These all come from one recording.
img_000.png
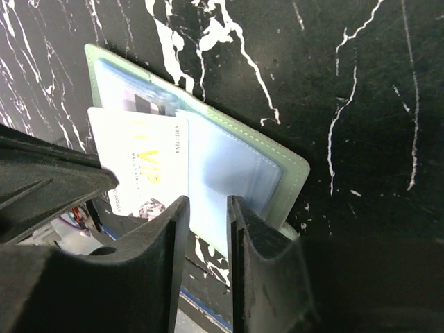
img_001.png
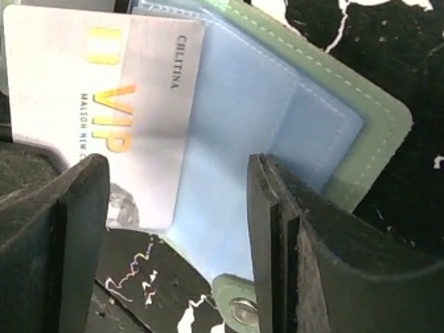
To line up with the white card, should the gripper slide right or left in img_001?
Left
